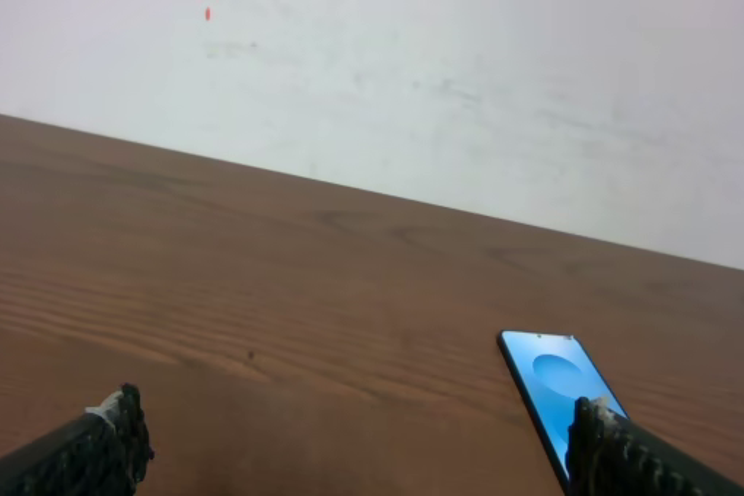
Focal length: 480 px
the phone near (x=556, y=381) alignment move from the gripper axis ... right 5.8 in, then down 6.5 in
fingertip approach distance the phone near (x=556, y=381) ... 8.3 in
